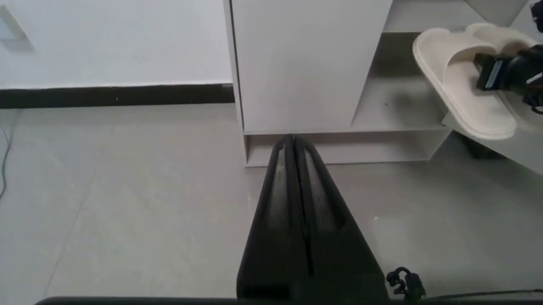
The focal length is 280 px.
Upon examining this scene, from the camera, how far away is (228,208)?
53.7cm

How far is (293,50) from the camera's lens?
14.77 inches

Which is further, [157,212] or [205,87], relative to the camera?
[205,87]

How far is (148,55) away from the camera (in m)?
0.594

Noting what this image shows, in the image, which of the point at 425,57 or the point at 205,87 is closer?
the point at 425,57

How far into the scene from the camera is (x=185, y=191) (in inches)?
21.92

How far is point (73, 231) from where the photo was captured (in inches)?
19.91

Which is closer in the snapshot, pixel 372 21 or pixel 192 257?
pixel 372 21

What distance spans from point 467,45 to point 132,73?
619 mm

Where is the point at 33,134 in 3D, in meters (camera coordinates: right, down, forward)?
(-0.536, -0.048, 0.630)

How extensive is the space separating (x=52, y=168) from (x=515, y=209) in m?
0.962

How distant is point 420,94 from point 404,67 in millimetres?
81

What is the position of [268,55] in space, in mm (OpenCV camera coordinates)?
(1, -137, 378)

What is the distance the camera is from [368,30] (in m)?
0.359

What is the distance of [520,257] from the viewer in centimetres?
49.5

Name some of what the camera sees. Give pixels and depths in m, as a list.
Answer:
- grey floor (127, 195): 0.549 m

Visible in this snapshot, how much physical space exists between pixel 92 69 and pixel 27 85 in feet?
0.539

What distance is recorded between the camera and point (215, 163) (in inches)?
23.46
